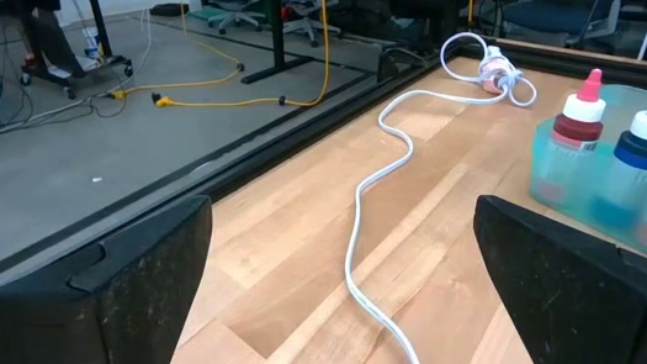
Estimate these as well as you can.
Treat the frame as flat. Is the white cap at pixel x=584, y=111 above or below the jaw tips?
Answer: Above
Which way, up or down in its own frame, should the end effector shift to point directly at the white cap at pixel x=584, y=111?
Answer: Down
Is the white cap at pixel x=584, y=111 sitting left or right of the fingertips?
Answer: Right
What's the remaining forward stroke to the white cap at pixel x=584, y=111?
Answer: 212 millimeters
